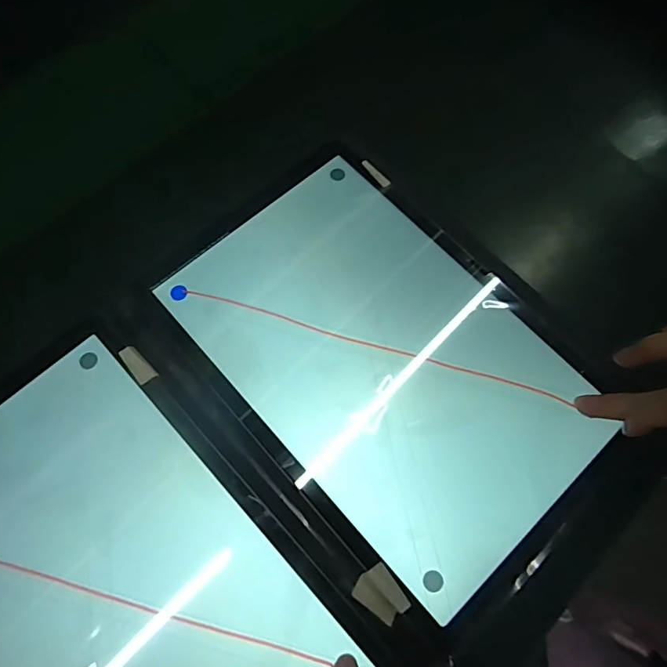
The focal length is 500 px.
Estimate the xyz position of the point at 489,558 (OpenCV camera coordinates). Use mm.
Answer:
(77, 111, 248)

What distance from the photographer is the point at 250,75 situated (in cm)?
42.4

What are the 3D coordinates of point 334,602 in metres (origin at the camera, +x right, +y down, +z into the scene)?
(0.000, 0.128, 0.238)

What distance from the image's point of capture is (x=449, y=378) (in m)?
0.28

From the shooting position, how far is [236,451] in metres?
0.26

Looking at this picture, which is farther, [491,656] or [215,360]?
[491,656]

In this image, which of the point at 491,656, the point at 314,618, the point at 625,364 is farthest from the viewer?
the point at 491,656

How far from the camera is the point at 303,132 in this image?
43.5cm

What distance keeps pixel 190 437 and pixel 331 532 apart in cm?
8.7

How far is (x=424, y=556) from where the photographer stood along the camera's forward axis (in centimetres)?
24.6

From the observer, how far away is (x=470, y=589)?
9.52 inches

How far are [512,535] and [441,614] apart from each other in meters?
0.05

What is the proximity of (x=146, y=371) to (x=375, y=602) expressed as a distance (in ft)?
0.55

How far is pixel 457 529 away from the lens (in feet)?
0.83

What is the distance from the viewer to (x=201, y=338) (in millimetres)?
281

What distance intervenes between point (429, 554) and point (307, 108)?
359mm

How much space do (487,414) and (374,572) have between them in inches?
3.97

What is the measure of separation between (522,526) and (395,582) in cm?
7.1

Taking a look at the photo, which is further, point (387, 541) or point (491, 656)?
point (491, 656)

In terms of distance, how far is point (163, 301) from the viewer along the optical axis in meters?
0.29

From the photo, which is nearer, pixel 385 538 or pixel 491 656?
pixel 385 538

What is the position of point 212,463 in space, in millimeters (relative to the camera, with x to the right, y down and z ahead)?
(-63, 67, 257)

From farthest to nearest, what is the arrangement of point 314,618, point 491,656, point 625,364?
point 491,656, point 625,364, point 314,618
